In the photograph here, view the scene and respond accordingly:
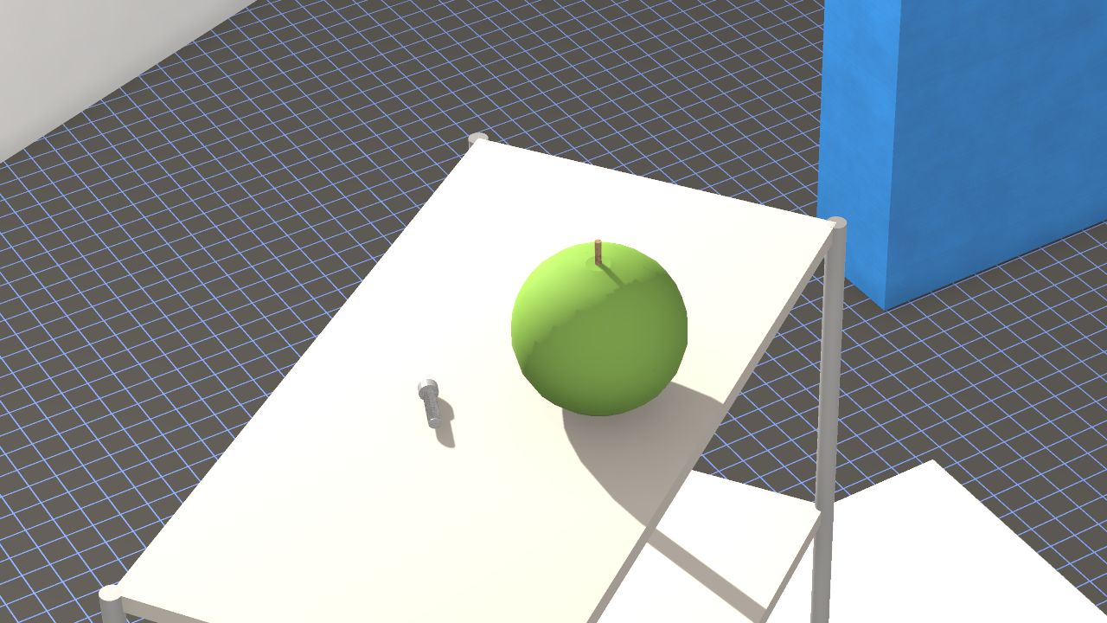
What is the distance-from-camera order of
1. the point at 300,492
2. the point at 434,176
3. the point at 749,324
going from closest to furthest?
the point at 300,492 < the point at 749,324 < the point at 434,176

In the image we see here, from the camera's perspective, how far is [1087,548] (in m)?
3.288

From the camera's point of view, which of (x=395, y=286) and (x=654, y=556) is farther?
(x=654, y=556)

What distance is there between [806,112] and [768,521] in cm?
266.1

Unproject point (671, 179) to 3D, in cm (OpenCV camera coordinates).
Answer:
(14.8, -16.6, 384.9)

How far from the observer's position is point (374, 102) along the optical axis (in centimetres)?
400.2

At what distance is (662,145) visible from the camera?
153.87 inches

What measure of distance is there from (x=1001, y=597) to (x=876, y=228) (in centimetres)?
162.7

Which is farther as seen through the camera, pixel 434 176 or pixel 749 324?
pixel 434 176

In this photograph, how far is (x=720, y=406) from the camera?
1.155 m

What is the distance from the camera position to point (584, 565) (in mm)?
1087

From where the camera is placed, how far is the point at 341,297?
12.042 feet

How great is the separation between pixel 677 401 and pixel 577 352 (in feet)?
0.202

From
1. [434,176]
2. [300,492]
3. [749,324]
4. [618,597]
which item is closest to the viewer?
[300,492]

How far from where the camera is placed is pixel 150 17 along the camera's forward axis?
4.041 metres

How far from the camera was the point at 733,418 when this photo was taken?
3474 mm

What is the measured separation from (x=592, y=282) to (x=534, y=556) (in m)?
0.104

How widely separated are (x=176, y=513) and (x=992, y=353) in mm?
2528

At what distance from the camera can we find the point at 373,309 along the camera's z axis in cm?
120.8

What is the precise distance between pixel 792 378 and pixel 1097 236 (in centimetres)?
46.9

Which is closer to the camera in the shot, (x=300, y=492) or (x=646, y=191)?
(x=300, y=492)

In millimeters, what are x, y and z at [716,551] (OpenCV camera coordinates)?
(70, 103, 1318)

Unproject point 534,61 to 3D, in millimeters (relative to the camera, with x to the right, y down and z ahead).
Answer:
(-25, -333, 4072)
